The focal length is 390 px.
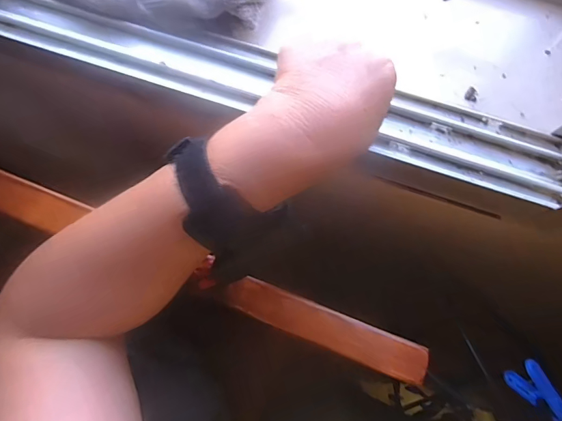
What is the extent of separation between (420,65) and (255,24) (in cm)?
15.9

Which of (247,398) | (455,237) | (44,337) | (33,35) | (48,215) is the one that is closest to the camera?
(44,337)

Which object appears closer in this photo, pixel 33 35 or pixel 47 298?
pixel 47 298

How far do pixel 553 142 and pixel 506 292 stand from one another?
215 millimetres

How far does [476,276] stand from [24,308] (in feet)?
1.561

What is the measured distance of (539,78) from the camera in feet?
1.174

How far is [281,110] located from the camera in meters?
0.214

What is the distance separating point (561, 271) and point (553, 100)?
7.42 inches

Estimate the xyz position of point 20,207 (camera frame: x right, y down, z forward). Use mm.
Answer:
(-193, -4, 306)

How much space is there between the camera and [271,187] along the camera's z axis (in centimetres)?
22.0

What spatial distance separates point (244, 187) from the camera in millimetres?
214

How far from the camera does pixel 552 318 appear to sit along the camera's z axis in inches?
17.23

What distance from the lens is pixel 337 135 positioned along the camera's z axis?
8.62 inches

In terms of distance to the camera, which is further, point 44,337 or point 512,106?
point 512,106

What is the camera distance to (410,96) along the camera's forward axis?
34.9cm

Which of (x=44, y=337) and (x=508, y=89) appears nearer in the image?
(x=44, y=337)

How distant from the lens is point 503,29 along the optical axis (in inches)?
14.42

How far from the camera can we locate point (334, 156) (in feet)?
0.725

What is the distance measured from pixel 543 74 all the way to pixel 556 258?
0.198 m

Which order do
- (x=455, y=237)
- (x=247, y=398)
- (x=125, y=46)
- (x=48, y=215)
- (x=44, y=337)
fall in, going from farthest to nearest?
(x=247, y=398) → (x=455, y=237) → (x=125, y=46) → (x=48, y=215) → (x=44, y=337)

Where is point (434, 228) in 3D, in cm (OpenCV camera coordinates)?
(20.7, 2.2, 51.5)

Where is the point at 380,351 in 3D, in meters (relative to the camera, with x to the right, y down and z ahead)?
(0.079, 0.109, 0.309)

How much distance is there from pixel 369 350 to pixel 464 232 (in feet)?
0.837
